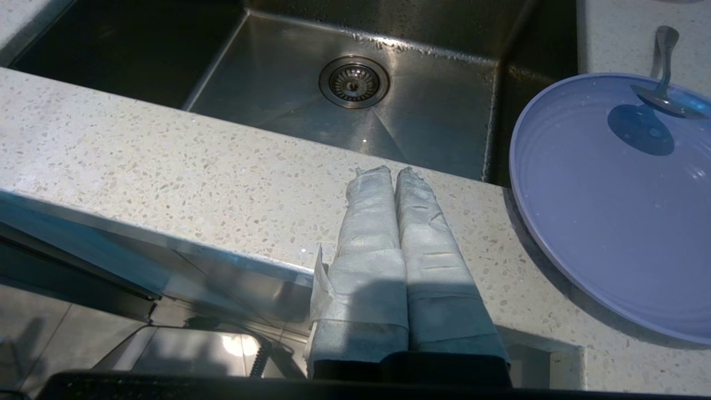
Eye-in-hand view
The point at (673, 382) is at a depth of 20.1cm.
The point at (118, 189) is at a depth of 25.0cm.
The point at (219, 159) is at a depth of 26.4cm.
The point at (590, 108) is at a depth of 27.8cm.
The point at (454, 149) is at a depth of 54.0cm.
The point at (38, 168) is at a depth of 25.4cm.
